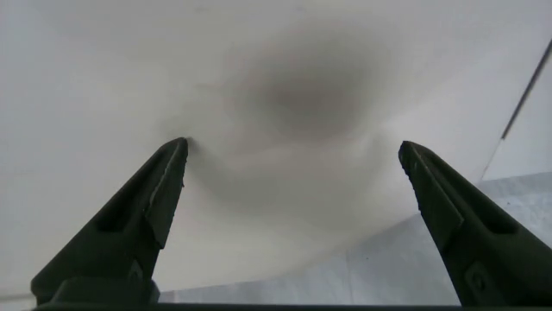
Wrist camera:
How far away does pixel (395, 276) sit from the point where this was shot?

626 millimeters

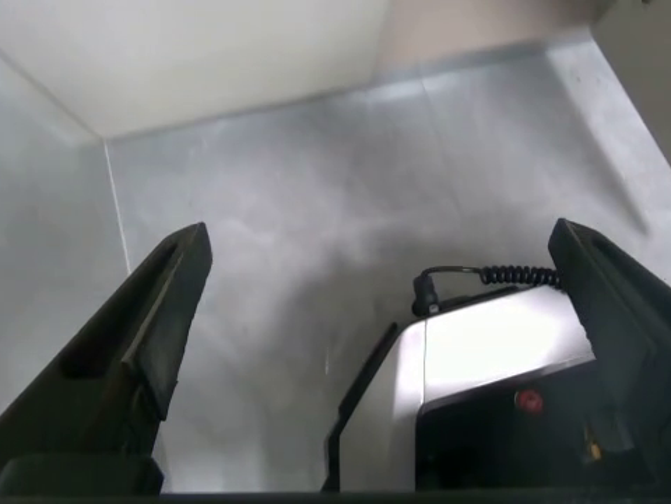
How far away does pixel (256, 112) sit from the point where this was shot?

795 millimeters

